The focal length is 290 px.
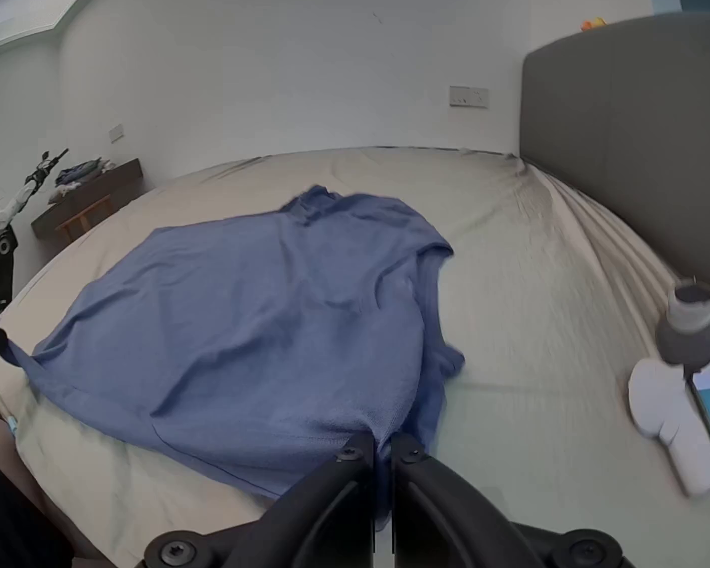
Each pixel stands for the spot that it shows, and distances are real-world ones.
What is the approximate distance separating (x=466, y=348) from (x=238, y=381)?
196mm

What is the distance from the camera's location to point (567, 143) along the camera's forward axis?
0.643m

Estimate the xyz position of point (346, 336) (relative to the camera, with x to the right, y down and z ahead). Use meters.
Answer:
(-0.008, 0.044, 0.240)

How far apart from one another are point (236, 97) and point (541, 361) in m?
1.646

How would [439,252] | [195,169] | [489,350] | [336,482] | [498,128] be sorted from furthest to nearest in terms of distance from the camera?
[195,169] → [498,128] → [439,252] → [489,350] → [336,482]

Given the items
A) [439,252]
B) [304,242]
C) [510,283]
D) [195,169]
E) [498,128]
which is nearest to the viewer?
[510,283]

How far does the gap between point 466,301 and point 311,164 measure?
2.990 ft

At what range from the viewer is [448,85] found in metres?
1.038

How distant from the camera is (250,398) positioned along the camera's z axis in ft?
0.652

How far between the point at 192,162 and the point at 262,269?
5.107 feet

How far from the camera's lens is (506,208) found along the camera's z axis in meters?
0.500

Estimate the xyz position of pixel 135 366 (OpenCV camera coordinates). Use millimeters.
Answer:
(-241, 79, 243)

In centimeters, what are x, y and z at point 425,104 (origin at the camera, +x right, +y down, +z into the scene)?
(29.2, -82.1, 111.3)

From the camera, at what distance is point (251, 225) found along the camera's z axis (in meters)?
0.504

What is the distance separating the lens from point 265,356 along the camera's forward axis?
0.235 meters

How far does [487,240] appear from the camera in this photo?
1.276 feet

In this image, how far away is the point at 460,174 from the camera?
0.740m

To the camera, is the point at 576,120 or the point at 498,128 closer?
the point at 576,120

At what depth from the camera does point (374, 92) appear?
1.127 metres

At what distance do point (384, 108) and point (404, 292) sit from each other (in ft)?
3.977

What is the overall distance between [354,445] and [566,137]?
986 millimetres

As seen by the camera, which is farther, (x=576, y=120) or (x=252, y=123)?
(x=252, y=123)

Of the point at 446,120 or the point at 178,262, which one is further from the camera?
the point at 446,120
